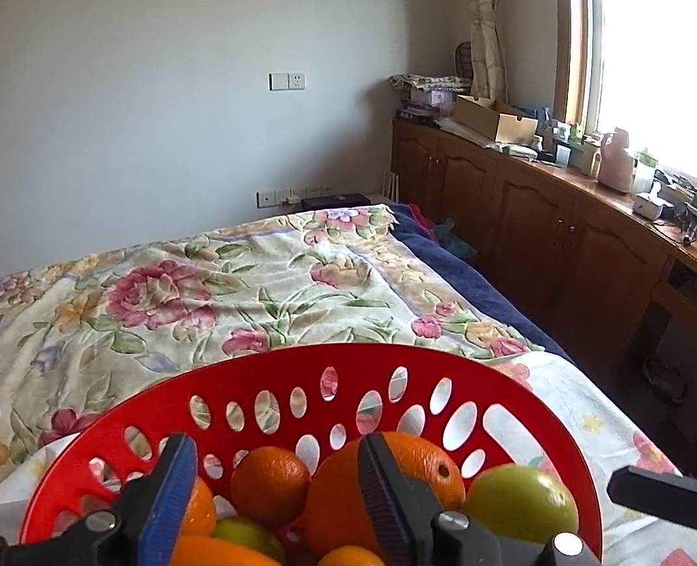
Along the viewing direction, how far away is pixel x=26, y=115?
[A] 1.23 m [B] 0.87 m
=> [A] 1.23 m
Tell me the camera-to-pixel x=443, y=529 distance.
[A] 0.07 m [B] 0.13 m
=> [A] 0.07 m
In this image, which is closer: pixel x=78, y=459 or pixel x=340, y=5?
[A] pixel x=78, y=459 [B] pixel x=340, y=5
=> [A] pixel x=78, y=459
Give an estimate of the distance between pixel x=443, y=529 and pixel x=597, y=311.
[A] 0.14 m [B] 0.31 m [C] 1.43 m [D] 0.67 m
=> [C] 1.43 m
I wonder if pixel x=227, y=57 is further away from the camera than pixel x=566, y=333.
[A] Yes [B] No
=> [A] Yes
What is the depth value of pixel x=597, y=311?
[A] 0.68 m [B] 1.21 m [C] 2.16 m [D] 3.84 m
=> [B] 1.21 m
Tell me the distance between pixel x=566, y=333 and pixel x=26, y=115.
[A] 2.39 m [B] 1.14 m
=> [A] 2.39 m
